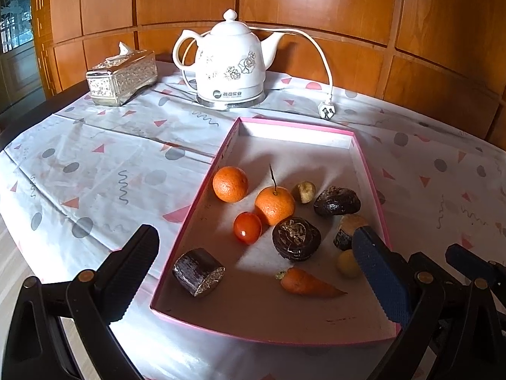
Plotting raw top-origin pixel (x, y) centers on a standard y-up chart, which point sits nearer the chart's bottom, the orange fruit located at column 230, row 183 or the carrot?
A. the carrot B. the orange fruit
B.
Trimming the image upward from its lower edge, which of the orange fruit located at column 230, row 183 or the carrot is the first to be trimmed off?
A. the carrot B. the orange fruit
A.
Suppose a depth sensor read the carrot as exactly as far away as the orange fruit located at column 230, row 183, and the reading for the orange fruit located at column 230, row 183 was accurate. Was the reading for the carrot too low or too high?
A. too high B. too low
A.
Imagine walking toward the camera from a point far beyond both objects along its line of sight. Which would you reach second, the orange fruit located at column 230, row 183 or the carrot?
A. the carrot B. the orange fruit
A.
